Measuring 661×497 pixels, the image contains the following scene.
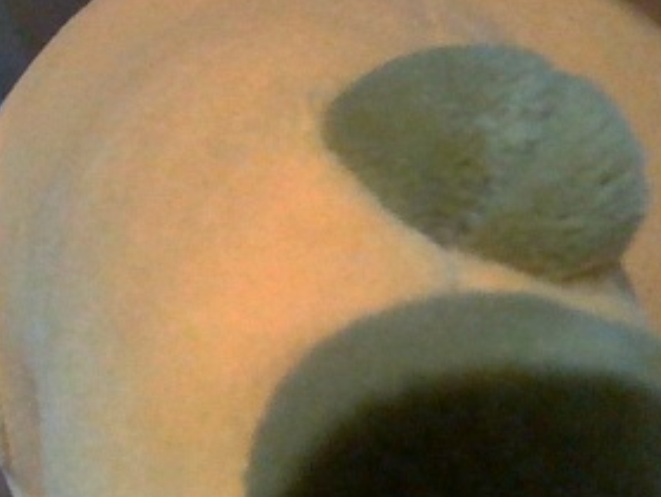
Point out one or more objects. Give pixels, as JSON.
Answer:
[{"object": "orange plush", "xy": [344, 330]}]

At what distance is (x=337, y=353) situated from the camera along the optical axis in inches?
2.38

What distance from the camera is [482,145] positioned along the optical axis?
64 millimetres

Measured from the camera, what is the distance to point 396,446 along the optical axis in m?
0.058

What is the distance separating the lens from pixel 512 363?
60 mm

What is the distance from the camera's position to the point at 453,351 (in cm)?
6.0

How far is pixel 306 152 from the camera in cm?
6.8

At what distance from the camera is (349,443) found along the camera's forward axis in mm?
58

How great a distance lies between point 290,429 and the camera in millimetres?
59
